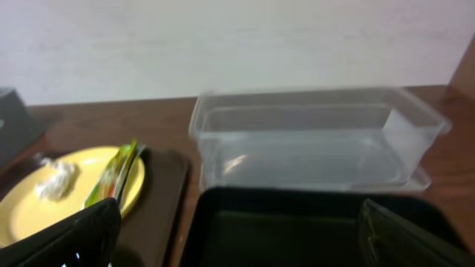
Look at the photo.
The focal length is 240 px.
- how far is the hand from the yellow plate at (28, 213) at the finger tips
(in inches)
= 14.4
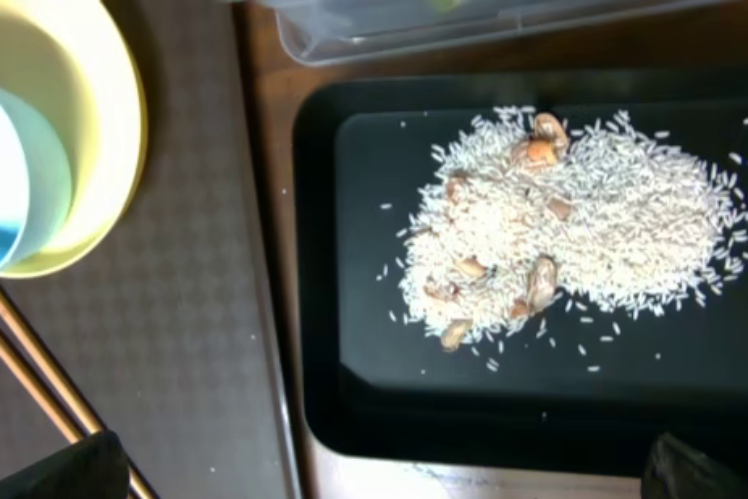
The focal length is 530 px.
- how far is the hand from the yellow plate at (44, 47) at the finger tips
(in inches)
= 13.0
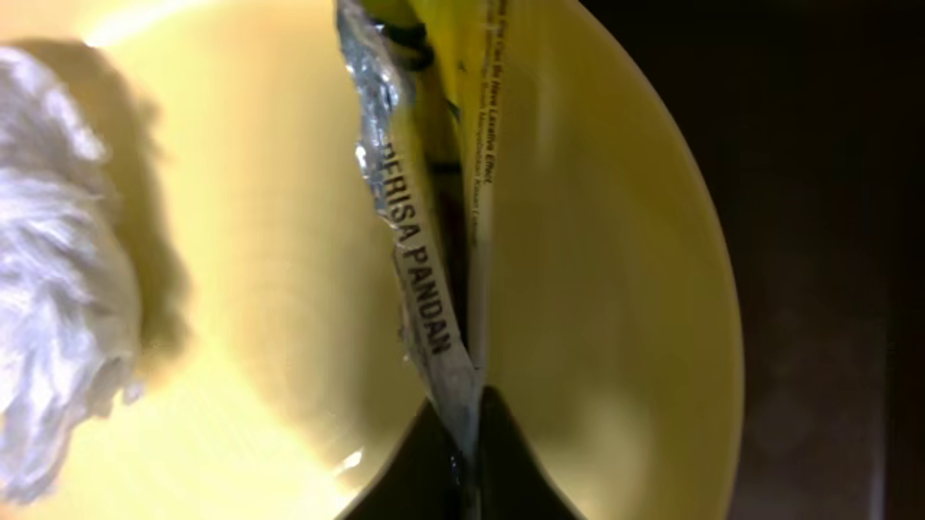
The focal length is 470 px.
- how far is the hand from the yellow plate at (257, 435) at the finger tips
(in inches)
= 1.9
